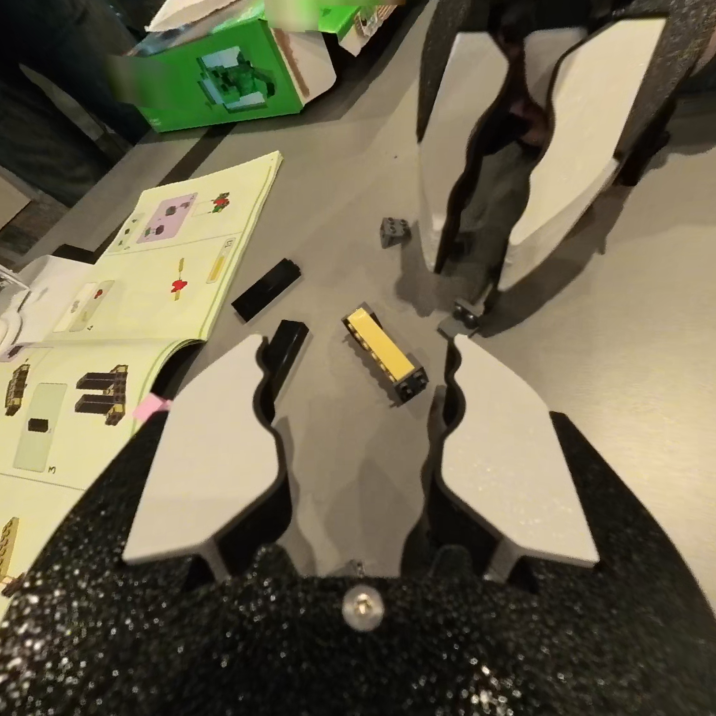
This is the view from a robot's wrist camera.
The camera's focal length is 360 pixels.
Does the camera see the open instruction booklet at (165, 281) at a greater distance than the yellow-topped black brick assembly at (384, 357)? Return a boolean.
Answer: True
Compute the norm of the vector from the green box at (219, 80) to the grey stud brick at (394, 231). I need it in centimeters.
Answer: Best guess: 30.2 cm.
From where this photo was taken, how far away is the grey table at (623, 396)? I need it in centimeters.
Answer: Estimated at 13.9 cm.
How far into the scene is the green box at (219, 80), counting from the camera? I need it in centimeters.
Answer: Looks like 36.7 cm.
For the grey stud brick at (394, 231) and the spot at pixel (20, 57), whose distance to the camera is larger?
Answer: The spot at pixel (20, 57) sits farther back.
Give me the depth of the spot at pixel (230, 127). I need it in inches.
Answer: About 16.3 in from the camera.
